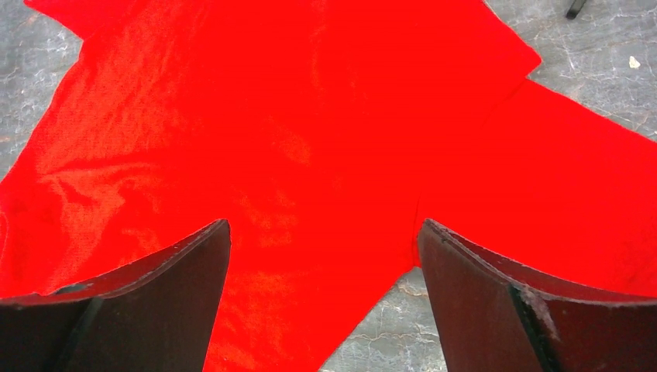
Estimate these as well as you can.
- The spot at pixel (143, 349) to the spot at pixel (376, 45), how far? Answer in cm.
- Approximately 30.1 centimeters.
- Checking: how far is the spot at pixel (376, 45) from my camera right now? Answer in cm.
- The spot at pixel (376, 45) sits about 31.0 centimeters away.
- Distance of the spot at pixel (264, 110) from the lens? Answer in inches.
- It's about 13.1 inches away.
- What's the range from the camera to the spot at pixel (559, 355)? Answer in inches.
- I'd estimate 2.4 inches.
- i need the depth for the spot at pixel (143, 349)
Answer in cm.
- Somewhere near 7.9 centimeters.
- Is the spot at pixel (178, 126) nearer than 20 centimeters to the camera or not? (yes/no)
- no
